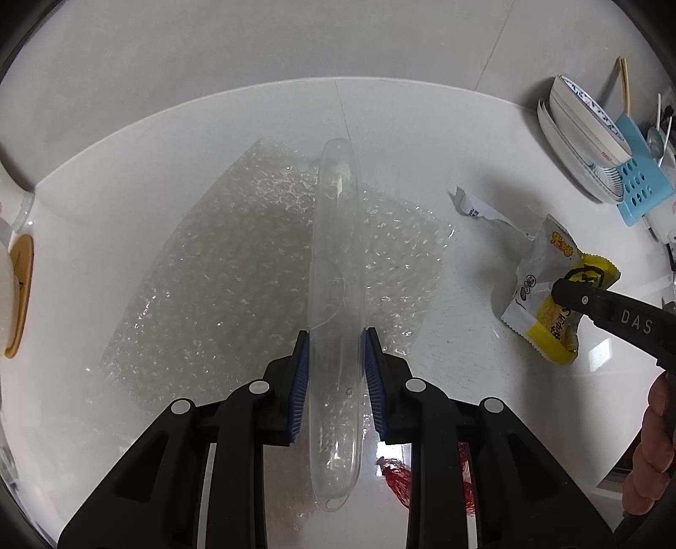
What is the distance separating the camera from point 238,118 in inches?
8.62

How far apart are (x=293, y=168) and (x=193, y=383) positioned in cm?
17.6

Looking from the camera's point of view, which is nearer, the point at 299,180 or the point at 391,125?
the point at 299,180

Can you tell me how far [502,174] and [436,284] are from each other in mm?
151

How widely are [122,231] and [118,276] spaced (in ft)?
0.151

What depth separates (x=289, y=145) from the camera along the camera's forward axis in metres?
0.203

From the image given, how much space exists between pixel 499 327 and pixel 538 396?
0.073 m

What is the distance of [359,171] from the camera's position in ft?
0.640

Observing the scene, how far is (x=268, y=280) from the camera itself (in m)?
0.164

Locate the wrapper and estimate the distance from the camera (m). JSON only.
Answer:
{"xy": [549, 279], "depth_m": 0.133}

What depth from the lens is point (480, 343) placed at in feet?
0.510

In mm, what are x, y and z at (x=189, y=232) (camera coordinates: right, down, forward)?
(-111, -35, 175)

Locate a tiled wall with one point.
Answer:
(254, 51)

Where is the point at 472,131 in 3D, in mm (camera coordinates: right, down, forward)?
(151, -162, 224)

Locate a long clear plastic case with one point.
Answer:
(337, 270)

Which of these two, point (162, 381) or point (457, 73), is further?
point (457, 73)

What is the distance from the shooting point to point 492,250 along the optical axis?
0.178 metres

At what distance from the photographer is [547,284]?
133mm

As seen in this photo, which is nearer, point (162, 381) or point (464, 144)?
point (162, 381)

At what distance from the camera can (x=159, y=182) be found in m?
0.194
